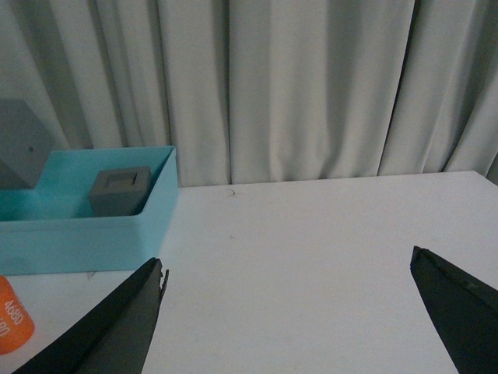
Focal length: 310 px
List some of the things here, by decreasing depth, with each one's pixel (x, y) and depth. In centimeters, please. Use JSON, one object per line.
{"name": "dark gray block", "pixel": [125, 192], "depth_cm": 49.8}
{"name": "orange bottle", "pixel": [16, 326], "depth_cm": 35.0}

